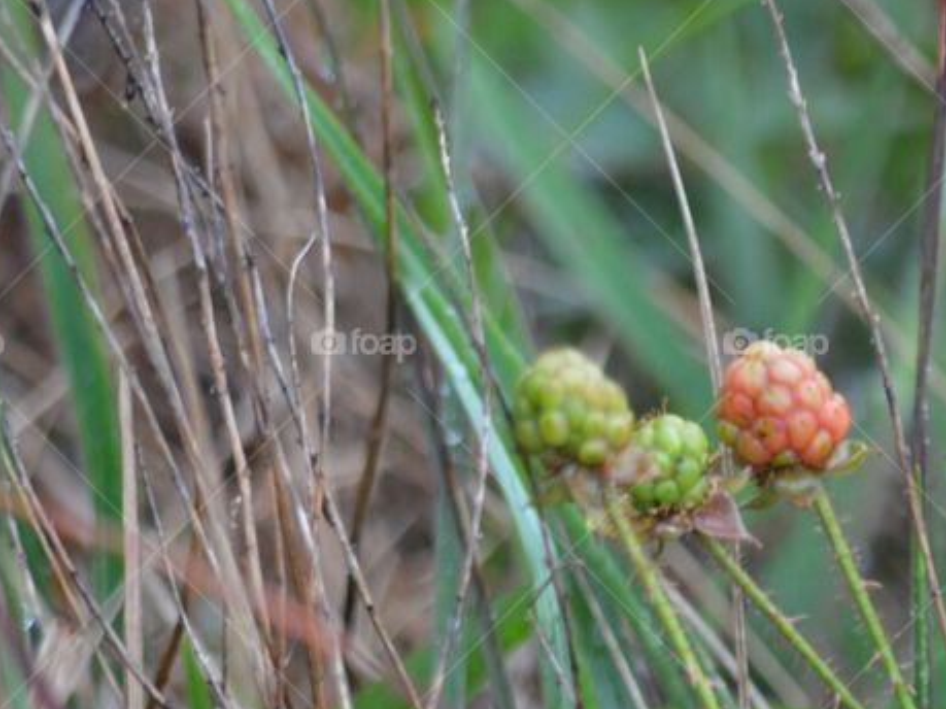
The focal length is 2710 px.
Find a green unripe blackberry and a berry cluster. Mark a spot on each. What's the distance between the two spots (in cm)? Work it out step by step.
Green unripe blackberry: pixel (569, 411), depth: about 25.1 cm
Berry cluster: pixel (672, 444), depth: about 25.8 cm
Gap in the image plane: about 1.0 cm
Depth gap = 25.8 - 25.1 = 0.7 cm
Distance = sqrt(gap in the image plane^2 + depth gap^2) = sqrt(1.0^2 + 0.7^2) = 1.2 cm
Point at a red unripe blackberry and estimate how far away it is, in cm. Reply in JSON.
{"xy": [780, 409], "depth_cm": 26.3}
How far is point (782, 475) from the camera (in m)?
0.267
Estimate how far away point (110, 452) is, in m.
0.321
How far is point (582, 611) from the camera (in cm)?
31.2
